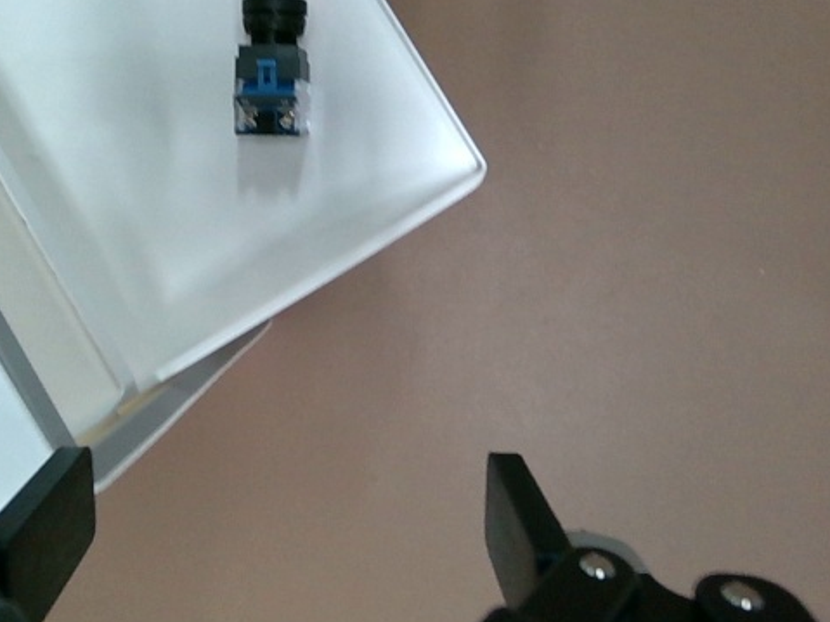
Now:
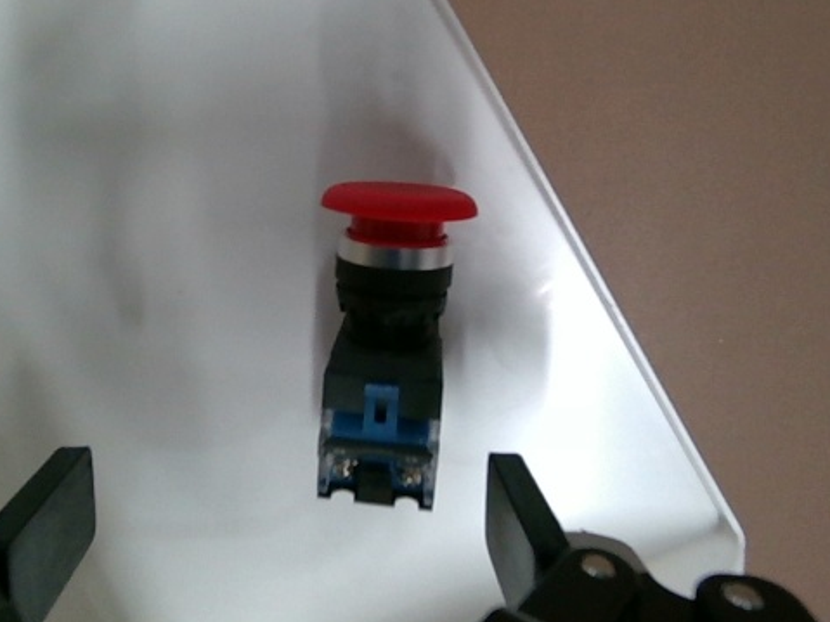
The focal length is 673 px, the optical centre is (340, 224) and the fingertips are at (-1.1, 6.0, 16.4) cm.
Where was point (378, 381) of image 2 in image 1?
[264, 58]
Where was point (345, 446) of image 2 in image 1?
[249, 99]
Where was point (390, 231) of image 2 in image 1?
out of view
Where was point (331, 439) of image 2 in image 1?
[241, 95]
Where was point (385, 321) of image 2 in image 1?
[268, 26]
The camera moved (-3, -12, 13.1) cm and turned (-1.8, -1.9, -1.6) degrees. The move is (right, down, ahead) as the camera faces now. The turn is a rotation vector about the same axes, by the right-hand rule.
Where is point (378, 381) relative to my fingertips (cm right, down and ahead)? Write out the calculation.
Same point in image 1: (264, 58)
Lens distortion: small
With the camera's turn undone = (264, 58) rotated by (1.8, 1.9, 1.6) degrees = (291, 34)
Parallax in y = 34 - 381 = -347 px
Pixels from centre = 34 - 224 = -190 px
Depth = (focal length · move down - pixels from centre · move ahead) / parallax = (673 · (-12) - (-190) · 13.1) / (-347) = (-8076 - (-2489)) / (-347) = -5587 / (-347) = 16.1 cm
Right of the camera = (x - centre x) · depth / focal length = (378 - 340) · 16.1 / 673 = 0.9 cm
Down from the camera = (y - centre y) · depth / focal length = (381 - 224) · 16.1 / 673 = 3.8 cm
From the fingertips = (right, down, depth) - fingertips = (0.9, 3.8, 16.1) - (-1.1, 6.0, 16.4) = (2.0, -2.2, -0.3) cm
If I closed now, would that point be between the fingertips? no
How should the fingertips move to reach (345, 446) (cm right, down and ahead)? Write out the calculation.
Same point in image 1: (249, 99)
Lens distortion: small
With the camera's turn undone = (249, 99) rotated by (1.8, 1.9, 1.6) degrees = (275, 75)
Parallax in y = 75 - 446 = -371 px
Pixels from centre = 75 - 224 = -149 px
Depth = (focal length · move down - pixels from centre · move ahead) / parallax = (673 · (-12) - (-149) · 13.1) / (-371) = (-8076 - (-1951.9)) / (-371) = -6124.1 / (-371) = 16.5 cm
Right of the camera = (x - centre x) · depth / focal length = (345 - 340) · 16.5 / 673 = 0.1 cm
Down from the camera = (y - centre y) · depth / focal length = (446 - 224) · 16.5 / 673 = 5.4 cm
From the fingertips = (right, down, depth) - fingertips = (0.1, 5.4, 16.5) - (-1.1, 6.0, 16.4) = (1.2, -0.6, 0.1) cm
If I closed now, would that point be between the fingertips? yes
